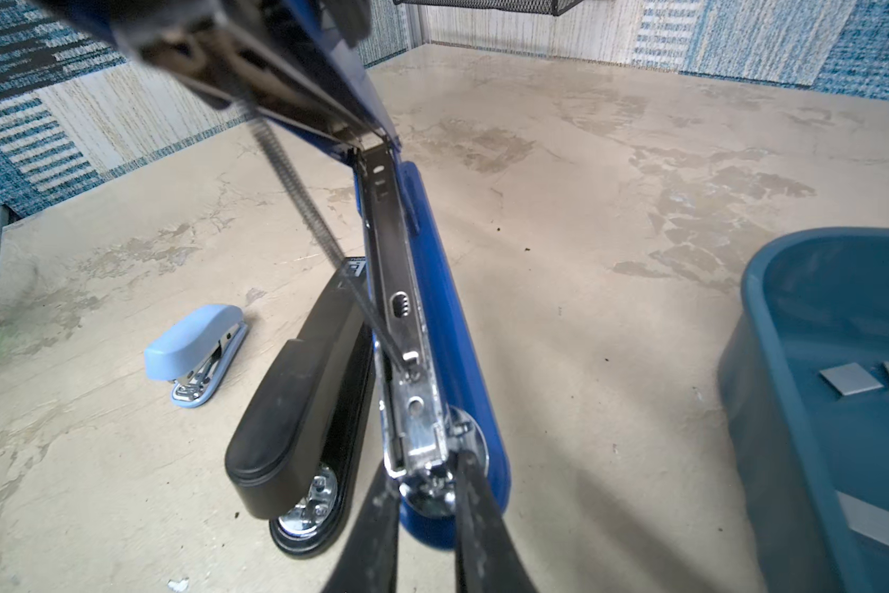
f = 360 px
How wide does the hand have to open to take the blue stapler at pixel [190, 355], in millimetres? Probably around 40 millimetres.
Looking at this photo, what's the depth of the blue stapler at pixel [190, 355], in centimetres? It's 20.9 centimetres away.
